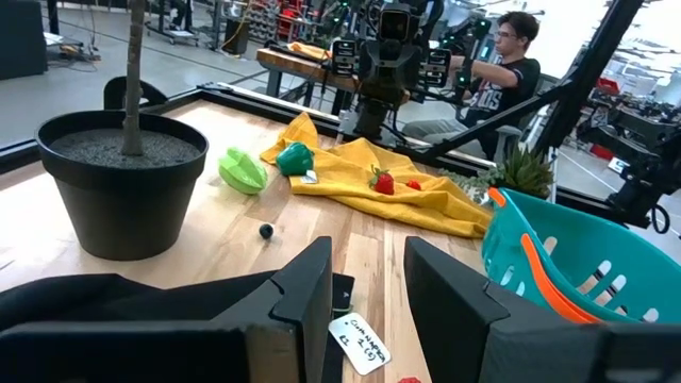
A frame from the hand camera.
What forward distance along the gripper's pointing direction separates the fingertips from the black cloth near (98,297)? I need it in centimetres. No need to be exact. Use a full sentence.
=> The fingertips would draw even with the black cloth near (98,297) after a forward move of 10 cm.
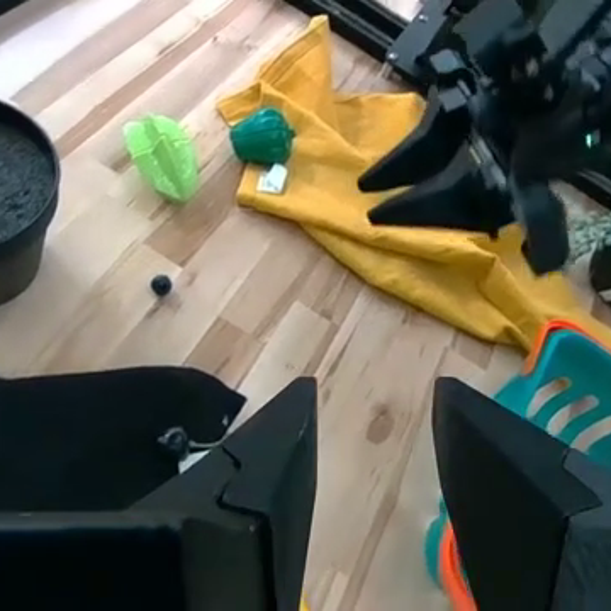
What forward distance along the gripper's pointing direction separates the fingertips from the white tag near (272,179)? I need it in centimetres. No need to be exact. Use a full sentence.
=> The fingertips would draw even with the white tag near (272,179) after a forward move of 40 cm.
